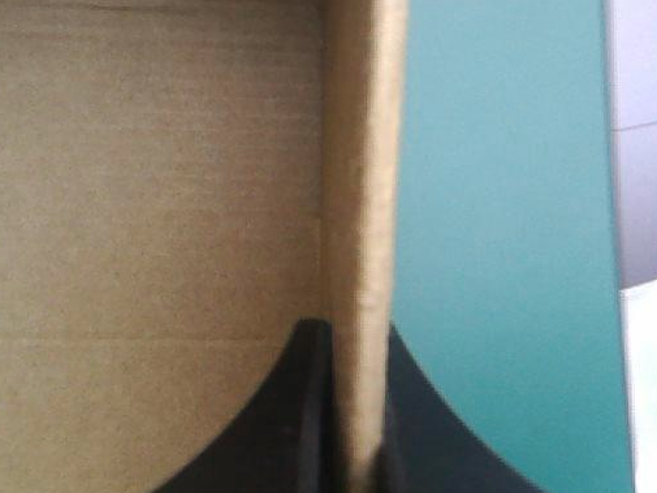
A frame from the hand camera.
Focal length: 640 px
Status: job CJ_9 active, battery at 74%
I'm checking: point (269,354) further than 8.9 centimeters from the camera? Reply YES or NO. YES.
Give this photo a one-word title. Cardboard
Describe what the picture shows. A close-up looks down on the edge of a brown cardboard box, with dark gripper fingers on either side of its wall and a teal surface to the right.
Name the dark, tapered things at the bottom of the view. The gripper's fingers
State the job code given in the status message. CJ_9
